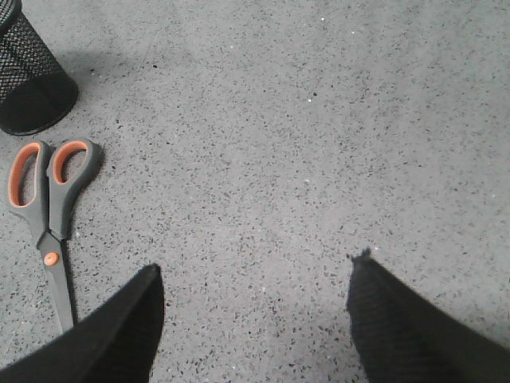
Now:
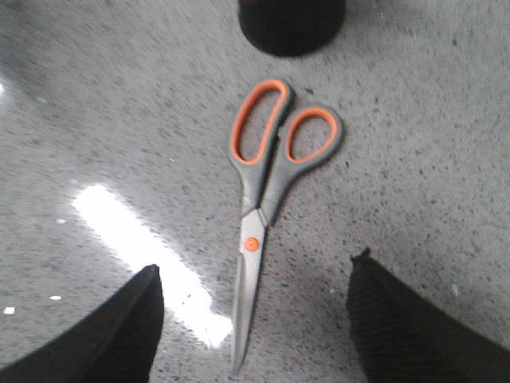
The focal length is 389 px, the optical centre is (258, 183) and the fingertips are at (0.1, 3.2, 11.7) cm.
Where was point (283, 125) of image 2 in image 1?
[48, 167]
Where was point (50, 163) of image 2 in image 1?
out of view
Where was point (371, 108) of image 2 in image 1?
[116, 127]
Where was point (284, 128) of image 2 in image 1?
[48, 168]
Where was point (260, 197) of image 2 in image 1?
[48, 222]
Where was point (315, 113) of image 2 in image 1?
[71, 148]
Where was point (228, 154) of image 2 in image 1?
[14, 211]
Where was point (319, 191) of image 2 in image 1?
[99, 195]
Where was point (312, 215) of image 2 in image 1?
[100, 213]
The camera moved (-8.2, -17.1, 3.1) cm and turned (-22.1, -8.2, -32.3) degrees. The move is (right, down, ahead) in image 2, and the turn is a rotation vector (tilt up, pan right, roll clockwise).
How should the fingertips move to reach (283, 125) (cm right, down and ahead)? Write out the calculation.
Same point in image 1: (48, 167)
Lens distortion: small
Corrected for the turn = (48, 167) rotated by (22.1, 8.2, 32.3) degrees = (175, -90)
Shift in y = -90 − 125 = -215 px
Pixels from centre = -90 − 183 = -273 px
Depth = (focal length × move down − pixels from centre × move ahead) ÷ shift = (389 × (-17.1) − (-273) × 3.1) ÷ (-215) = (-6651.9 − (-846.3)) ÷ (-215) = -5805.6 ÷ (-215) = 27.0 cm
Right of the camera = (x − centre x) × depth ÷ focal length = (283 − 258) × 27.0 ÷ 389 = 1.7 cm
Down from the camera = (y − centre y) × depth ÷ focal length = (125 − 183) × 27.0 ÷ 389 = -4.0 cm
From the fingertips = (right, down, depth) − fingertips = (1.7, -4.0, 27.0) − (0.1, 3.2, 11.7) = (1.6, -7.2, 15.3) cm
Would the fingertips close on that exact spot? no
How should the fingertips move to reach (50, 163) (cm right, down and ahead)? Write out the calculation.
Same point in image 1: out of view, so can't triangulate
Depth by eye ≈ 28.8 cm
Right of the camera ≈ -15.2 cm
Down from the camera ≈ -1.4 cm
From the fingertips = (right, down, depth) − fingertips = (-15.2, -1.4, 28.8) − (0.1, 3.2, 11.7) = (-15.3, -4.6, 17.1) cm
Would the fingertips close on that exact spot? no
